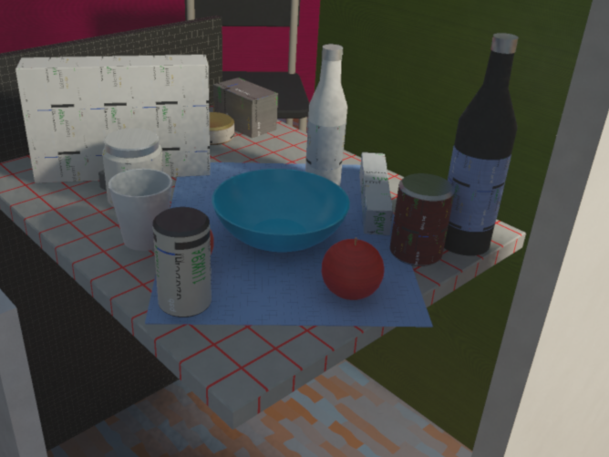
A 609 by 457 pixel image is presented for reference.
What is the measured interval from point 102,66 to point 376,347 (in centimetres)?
108.1

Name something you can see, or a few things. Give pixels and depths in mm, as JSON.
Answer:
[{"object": "box", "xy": [247, 106], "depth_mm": 1268}, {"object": "bottle", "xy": [327, 119], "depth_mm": 1051}, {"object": "can", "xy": [182, 261], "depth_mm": 771}]

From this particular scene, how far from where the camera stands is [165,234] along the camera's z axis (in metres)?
0.76

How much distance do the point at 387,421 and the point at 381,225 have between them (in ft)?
2.89

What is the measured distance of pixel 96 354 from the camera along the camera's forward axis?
155.9 centimetres

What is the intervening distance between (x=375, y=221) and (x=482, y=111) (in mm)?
220

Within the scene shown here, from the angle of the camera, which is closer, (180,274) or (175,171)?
(180,274)

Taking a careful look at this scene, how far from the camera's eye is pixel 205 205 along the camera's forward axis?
1057mm

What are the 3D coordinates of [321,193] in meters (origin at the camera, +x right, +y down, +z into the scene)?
(0.025, -0.053, 1.030)

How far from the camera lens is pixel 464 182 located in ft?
3.03

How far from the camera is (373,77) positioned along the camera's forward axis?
150.3 cm

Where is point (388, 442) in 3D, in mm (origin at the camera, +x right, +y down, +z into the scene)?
(206, 524, 1666)

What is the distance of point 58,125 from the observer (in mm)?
1049

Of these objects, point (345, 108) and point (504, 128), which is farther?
point (345, 108)

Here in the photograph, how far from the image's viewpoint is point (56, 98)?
1026 mm

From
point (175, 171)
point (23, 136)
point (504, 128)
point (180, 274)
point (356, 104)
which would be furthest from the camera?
point (356, 104)

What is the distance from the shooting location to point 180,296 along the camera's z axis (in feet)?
2.61

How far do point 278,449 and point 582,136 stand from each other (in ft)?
4.73
